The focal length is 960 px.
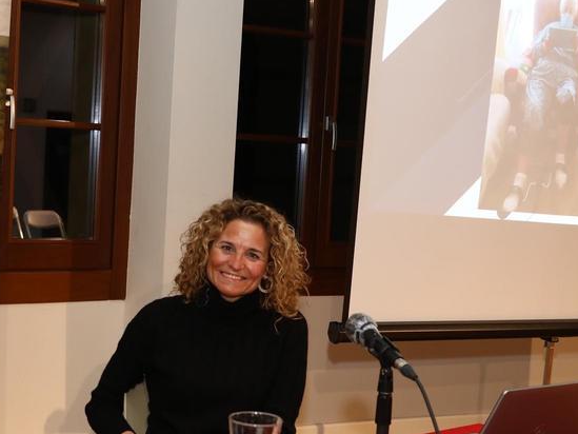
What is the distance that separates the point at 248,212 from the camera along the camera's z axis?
2.54 m

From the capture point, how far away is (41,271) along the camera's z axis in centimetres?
355

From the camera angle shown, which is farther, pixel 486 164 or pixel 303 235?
pixel 303 235

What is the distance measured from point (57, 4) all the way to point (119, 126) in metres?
0.51

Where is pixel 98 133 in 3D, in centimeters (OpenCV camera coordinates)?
(-74, -33, 370)

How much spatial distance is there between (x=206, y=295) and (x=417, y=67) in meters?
1.26

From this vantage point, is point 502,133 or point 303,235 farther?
point 303,235

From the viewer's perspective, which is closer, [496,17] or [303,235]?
[496,17]

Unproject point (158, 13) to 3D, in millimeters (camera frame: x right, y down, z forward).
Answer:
(-494, -768, 3619)

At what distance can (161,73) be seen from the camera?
3.59 meters

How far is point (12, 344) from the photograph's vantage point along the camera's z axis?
3.44 meters

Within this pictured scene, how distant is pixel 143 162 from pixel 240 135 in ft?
1.81

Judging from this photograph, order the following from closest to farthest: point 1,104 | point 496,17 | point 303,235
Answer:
point 1,104 < point 496,17 < point 303,235

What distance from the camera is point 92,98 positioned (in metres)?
3.70

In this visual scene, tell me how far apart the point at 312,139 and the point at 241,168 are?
1.12 ft

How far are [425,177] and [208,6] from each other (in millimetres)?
1025

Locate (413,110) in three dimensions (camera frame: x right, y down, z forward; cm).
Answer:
(42, -36, 336)

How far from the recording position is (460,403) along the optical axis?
4714mm

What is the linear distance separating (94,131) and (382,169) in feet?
3.79

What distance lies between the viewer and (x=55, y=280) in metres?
3.56

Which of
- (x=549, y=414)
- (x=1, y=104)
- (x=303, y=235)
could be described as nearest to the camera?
(x=549, y=414)

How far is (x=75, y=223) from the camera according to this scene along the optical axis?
12.2ft

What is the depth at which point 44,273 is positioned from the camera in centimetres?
354
